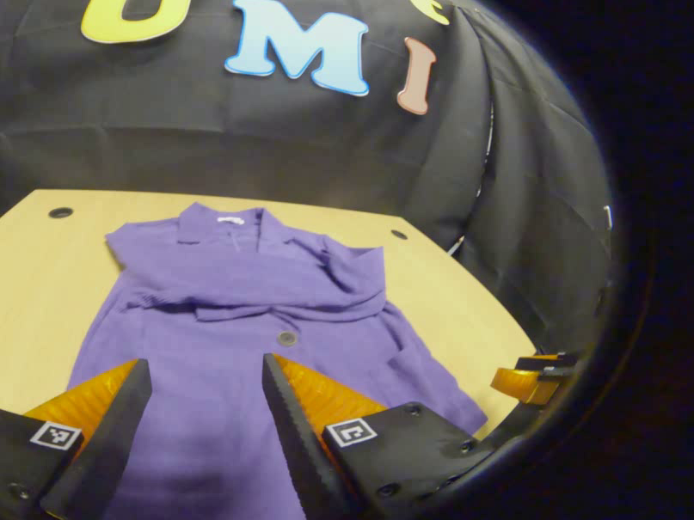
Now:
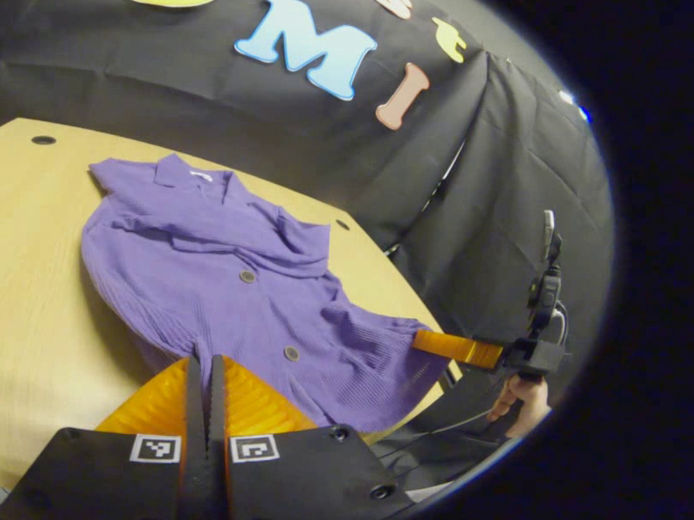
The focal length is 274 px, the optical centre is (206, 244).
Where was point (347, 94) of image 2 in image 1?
[361, 89]
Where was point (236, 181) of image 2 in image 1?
[270, 217]
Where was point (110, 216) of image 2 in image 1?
[125, 296]
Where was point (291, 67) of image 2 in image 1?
[293, 74]
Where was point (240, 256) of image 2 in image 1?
[277, 314]
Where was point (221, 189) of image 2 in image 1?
[254, 231]
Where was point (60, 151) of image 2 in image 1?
[78, 222]
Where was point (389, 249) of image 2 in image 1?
[454, 247]
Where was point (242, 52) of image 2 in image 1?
[236, 70]
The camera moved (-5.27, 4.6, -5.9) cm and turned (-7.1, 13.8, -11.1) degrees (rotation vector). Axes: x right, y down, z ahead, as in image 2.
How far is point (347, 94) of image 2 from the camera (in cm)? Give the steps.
Same point in image 1: (361, 89)
Lens distortion: too large to triangulate
Estimated depth ≈ 54.9 cm
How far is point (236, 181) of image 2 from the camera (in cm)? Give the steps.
Same point in image 1: (270, 217)
Lens distortion: too large to triangulate
Estimated depth ≈ 62.6 cm
